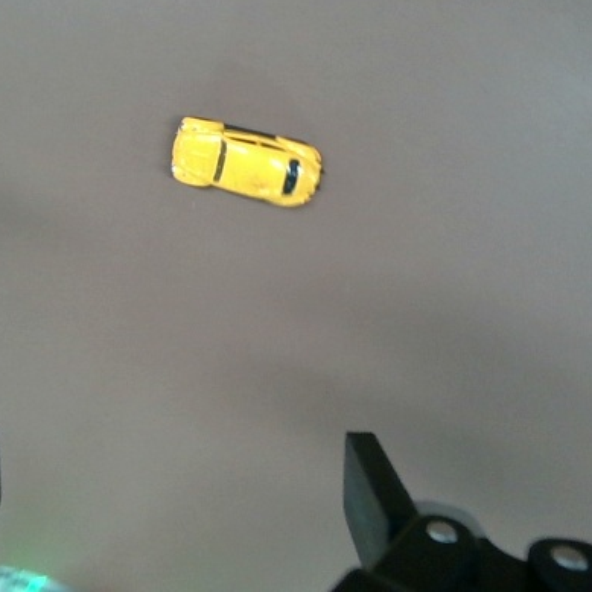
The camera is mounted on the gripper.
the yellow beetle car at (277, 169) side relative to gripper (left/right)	right
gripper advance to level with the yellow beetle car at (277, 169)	25 centimetres
